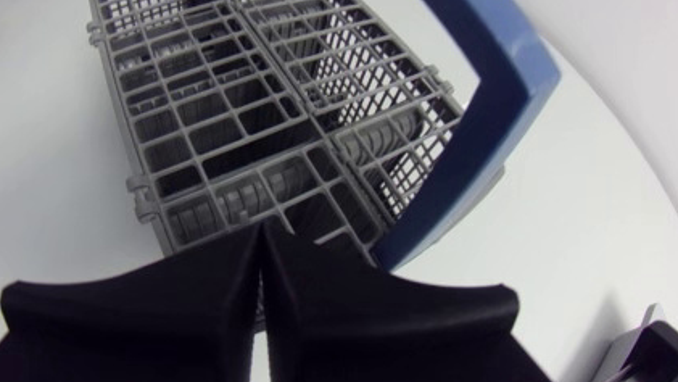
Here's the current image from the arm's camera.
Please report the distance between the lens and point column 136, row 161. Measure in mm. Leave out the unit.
115

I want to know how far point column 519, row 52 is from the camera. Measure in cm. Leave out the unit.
5.9

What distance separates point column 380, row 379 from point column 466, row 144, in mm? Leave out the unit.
52

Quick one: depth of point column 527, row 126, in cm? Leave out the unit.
7.3

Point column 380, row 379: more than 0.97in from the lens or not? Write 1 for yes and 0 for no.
1

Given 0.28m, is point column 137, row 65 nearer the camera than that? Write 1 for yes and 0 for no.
1

